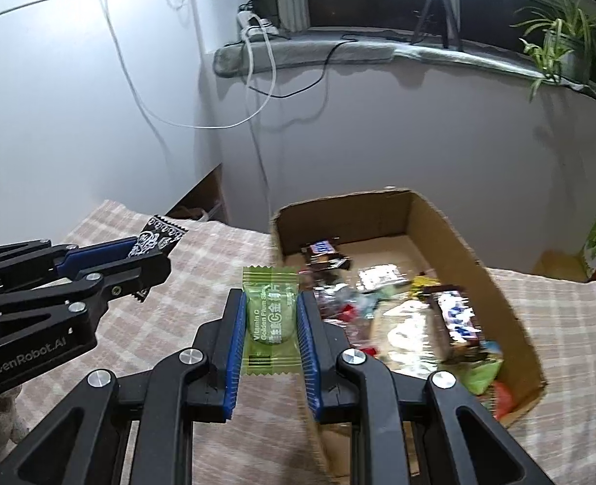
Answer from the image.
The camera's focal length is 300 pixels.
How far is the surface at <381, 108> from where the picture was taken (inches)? 22.8 in.
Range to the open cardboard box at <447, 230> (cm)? 26.9 cm.
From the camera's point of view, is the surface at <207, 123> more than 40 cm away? Yes.
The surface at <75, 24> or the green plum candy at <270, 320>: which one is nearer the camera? The green plum candy at <270, 320>.
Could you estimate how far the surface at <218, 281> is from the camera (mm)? 314 mm.
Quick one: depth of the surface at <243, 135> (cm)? 73.4 cm.
